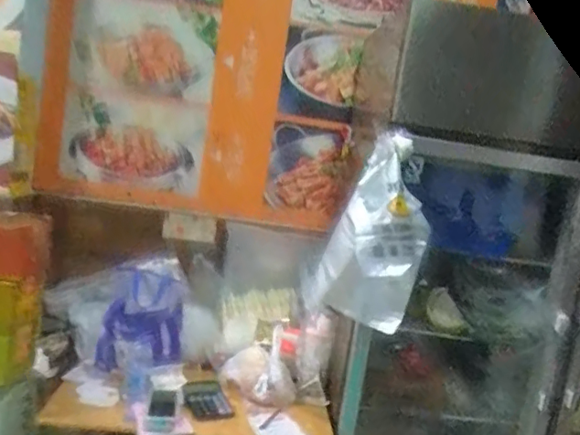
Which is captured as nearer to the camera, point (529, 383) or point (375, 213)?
point (375, 213)

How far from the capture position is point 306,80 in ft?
6.63

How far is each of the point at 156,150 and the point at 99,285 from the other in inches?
20.53

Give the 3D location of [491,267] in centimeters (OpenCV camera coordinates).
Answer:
(57.1, 14.1, 162.7)

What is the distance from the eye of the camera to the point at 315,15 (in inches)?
79.86

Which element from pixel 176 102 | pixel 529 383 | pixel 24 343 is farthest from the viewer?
pixel 176 102

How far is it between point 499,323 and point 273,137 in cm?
100.8

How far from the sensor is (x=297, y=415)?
1.54 metres

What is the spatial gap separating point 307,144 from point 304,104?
0.14 m

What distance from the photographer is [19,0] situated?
1.79 metres

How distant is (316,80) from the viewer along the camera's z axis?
203.2 cm

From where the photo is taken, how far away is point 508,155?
1502mm

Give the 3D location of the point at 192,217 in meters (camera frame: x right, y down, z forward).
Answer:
(-0.355, -0.002, 2.092)

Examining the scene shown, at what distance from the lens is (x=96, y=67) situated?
1.93 m

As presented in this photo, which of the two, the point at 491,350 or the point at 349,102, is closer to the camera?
the point at 491,350

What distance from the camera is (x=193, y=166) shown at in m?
2.08

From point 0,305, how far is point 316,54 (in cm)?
130.6

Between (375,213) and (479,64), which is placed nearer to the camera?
(375,213)

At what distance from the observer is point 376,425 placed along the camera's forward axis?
166.2 centimetres

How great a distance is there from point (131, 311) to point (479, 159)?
3.356 ft

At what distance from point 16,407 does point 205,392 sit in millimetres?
480

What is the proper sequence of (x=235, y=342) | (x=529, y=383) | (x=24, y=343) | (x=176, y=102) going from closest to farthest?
(x=24, y=343), (x=529, y=383), (x=235, y=342), (x=176, y=102)

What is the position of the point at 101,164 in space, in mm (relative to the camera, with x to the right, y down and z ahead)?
(-680, -189, 2068)
